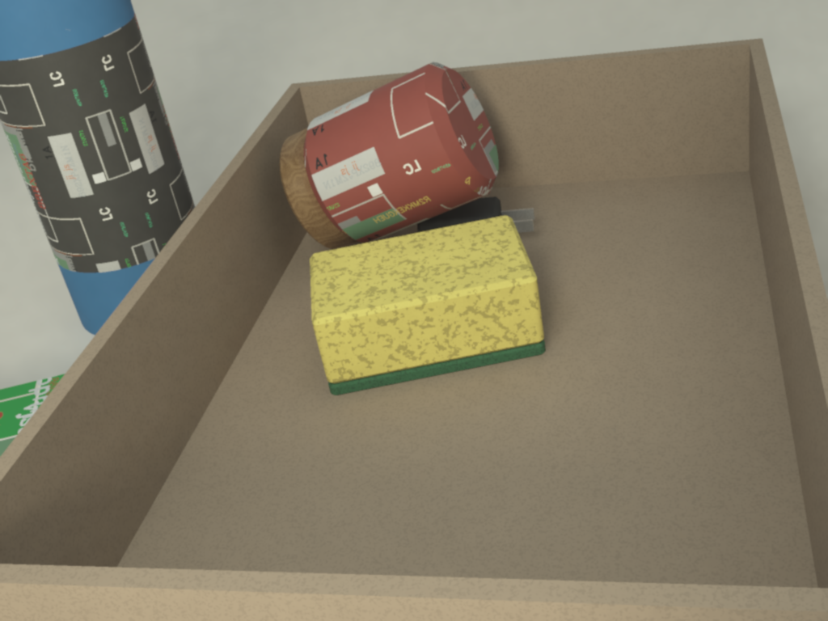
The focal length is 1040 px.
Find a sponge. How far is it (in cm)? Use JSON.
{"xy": [424, 305], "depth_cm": 43.7}
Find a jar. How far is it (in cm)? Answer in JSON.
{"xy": [390, 158], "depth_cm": 49.5}
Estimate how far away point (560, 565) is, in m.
0.352
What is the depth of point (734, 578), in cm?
33.5
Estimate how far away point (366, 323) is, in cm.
43.9
